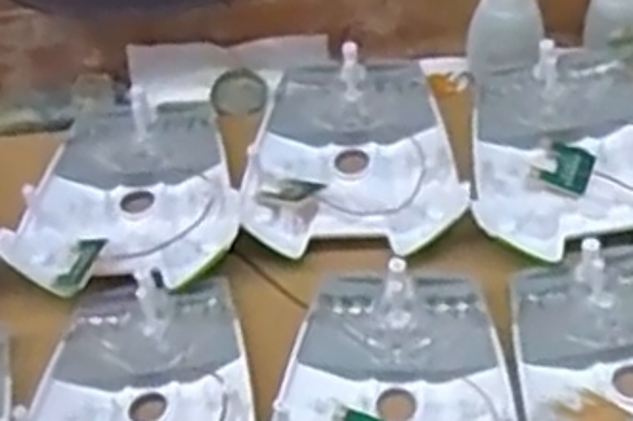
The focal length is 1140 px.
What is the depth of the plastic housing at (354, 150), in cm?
52.4
